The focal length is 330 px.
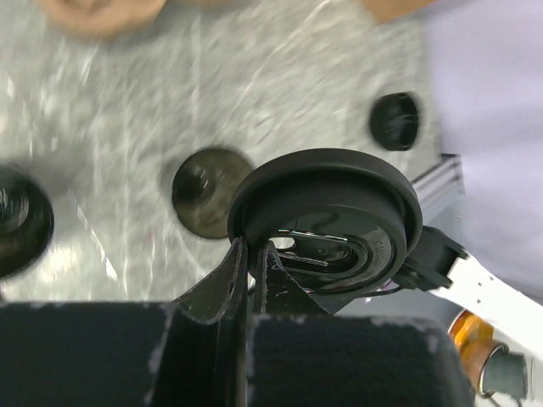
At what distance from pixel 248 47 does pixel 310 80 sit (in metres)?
0.101

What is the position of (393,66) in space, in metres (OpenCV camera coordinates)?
(0.202, -0.228, 0.541)

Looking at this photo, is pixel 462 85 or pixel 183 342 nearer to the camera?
pixel 183 342

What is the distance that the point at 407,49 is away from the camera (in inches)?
21.79

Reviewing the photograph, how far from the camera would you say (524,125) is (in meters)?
0.556

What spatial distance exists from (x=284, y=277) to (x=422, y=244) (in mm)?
399

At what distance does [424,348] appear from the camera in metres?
0.031

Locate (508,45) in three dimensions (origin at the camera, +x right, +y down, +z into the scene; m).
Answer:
(0.379, -0.255, 0.523)

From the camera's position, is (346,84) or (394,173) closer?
(394,173)

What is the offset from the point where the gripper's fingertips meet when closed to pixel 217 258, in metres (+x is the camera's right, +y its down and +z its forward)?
(-0.061, 0.049, 0.275)

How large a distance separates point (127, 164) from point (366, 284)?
0.934 feet

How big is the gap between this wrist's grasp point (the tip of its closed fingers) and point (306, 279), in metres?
0.033

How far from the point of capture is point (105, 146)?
0.336 meters

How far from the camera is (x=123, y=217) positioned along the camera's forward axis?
356mm

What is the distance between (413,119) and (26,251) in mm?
517

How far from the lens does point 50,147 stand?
1.020 ft

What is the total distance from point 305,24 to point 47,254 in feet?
1.347

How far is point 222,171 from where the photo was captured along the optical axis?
0.359m

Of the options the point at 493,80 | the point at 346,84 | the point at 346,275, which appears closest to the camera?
the point at 346,275

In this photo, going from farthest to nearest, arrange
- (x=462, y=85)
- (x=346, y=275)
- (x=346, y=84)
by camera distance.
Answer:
1. (x=462, y=85)
2. (x=346, y=84)
3. (x=346, y=275)

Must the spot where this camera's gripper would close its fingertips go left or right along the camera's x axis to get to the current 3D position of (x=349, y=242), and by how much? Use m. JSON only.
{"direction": "right", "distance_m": 0.039}

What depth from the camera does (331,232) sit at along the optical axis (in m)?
0.139

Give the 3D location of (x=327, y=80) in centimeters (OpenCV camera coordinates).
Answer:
(8.2, -17.9, 47.3)

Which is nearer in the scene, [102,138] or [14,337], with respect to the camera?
[14,337]

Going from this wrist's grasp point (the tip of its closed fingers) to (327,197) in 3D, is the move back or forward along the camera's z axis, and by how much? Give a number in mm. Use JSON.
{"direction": "back", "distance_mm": 27}

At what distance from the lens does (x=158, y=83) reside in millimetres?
353

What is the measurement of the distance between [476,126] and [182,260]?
583 mm
